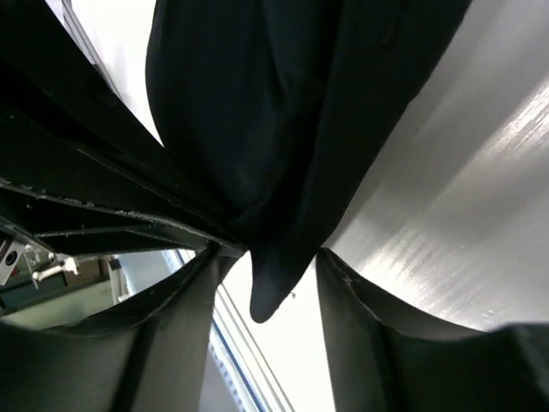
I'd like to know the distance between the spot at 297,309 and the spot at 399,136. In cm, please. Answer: 14.2 cm
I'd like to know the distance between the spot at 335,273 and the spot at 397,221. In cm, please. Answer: 5.0 cm
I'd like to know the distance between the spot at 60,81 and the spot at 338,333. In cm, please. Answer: 10.7 cm
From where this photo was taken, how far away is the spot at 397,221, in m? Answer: Around 0.145 m.
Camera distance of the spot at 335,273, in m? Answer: Close to 0.111 m.
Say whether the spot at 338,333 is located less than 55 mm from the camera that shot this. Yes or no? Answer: No.
